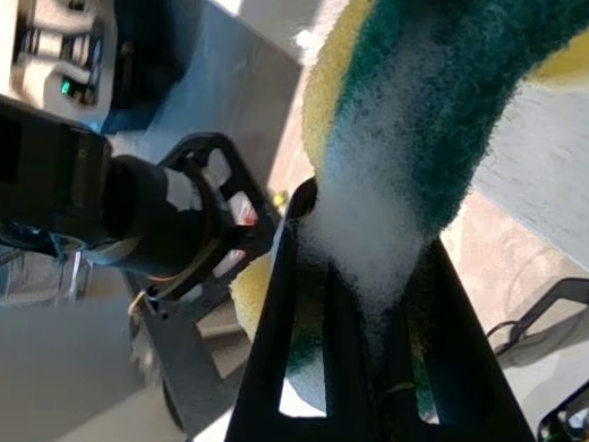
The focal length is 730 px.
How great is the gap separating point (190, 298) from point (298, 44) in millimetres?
226

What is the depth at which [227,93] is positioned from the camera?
2.139m

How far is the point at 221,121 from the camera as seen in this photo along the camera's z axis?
7.000 ft

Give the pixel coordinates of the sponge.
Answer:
(463, 10)

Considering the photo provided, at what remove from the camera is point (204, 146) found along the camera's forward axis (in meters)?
0.617

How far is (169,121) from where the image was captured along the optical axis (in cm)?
234.4

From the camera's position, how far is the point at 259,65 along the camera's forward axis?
2020mm

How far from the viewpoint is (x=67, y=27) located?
2.486 metres

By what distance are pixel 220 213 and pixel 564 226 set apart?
30.2cm

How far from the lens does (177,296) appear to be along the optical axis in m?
0.590

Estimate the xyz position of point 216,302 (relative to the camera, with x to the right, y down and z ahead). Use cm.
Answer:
(-6.0, 6.3, 57.6)

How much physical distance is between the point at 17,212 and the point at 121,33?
6.222 ft

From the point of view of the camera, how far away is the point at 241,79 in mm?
2085

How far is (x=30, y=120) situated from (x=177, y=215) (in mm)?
136

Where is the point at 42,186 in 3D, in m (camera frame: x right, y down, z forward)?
(-0.160, -0.022, 0.463)
